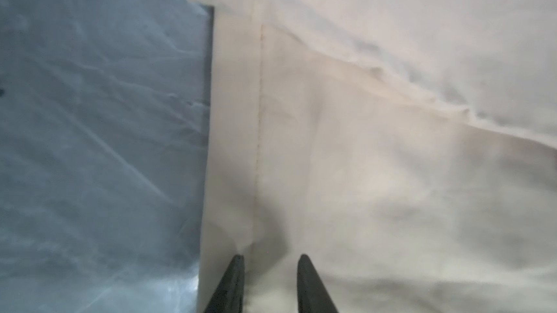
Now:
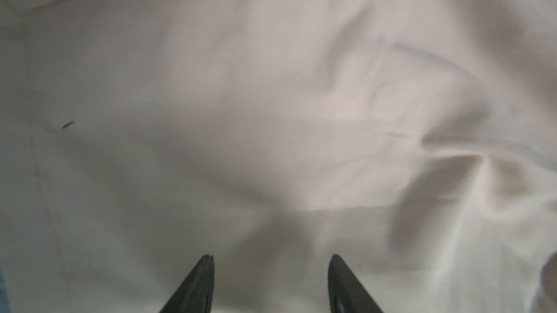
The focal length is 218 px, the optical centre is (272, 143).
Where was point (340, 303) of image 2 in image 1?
on the gripper
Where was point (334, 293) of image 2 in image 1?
on the gripper
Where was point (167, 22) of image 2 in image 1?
out of view
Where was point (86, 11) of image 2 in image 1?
out of view
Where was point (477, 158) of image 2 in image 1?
out of view
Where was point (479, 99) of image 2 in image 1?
out of view
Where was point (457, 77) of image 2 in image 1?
out of view
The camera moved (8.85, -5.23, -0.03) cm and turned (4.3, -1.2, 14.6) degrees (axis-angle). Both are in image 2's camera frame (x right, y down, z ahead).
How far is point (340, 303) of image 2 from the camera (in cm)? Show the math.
Match in image 1: it moves with the camera, so can't triangulate
Estimated depth ≈ 7.8 cm
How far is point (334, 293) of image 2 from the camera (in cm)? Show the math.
Match in image 1: it moves with the camera, so can't triangulate
Estimated depth ≈ 8.4 cm
